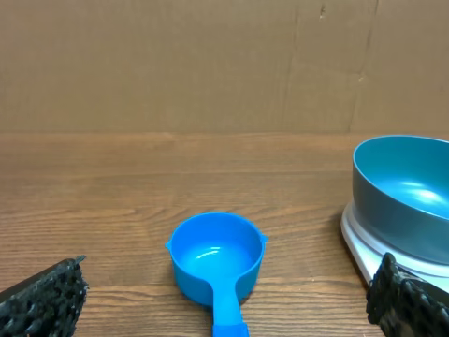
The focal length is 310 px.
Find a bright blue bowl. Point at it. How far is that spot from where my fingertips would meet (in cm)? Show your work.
Where the fingertips would meet: pixel (230, 276), depth ≈ 9.5 cm
Bright blue bowl: pixel (216, 243), depth ≈ 32.2 cm
Ahead = object depth - fingertip depth = 32.2 - 9.5 = 22.7 cm
Right of the fingertips ≈ -1.7 cm
Down from the fingertips ≈ 4.5 cm
Distance = √(ahead² + right² + down²) = √(22.7² + (-1.7)² + 4.5²) = 23.2 cm
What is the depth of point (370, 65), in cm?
58.0
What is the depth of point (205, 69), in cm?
55.9
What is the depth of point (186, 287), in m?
0.26
